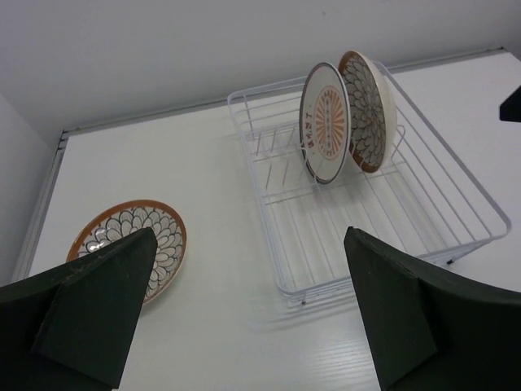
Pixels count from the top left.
- Is the gripper currently to the right of the plate at 324,126, so that it must move left? True or false?
= false
- How far must I push the gripper forward so the fingertips line up with the plate at 324,126 in inches? No need to be exact. Number only.
= 14
